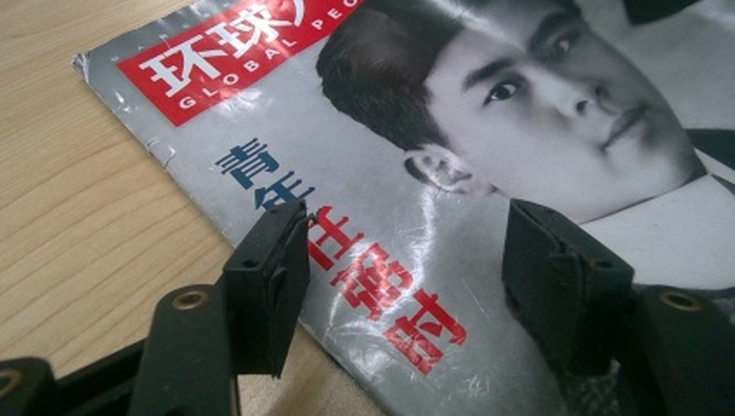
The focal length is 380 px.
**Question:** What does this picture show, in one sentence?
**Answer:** Two black gripper fingers are positioned over a silver magazine with a portrait on its cover, lying on a light wooden surface.

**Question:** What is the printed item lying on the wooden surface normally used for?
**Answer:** Reading

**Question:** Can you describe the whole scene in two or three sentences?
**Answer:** A glossy silver magazine with a black-and-white portrait on its cover lies on a light wood-grain surface. Its cover has a red banner with white lettering, along with dark blue and red Chinese characters. Two black gripper fingers reach in from the bottom of the view, one on the left and one on the right.

**Question:** Depth to the glossy cover at 484,104, please. Reply in plain English.
**Answer:** 13.9 cm from the camera.

**Question:** How much distance separates the camera from the surface at 80,184? Reply in plain English.
**Answer:** That's 12.9 cm.

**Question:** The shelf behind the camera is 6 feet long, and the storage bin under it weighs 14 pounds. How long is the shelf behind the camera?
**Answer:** 6 feet

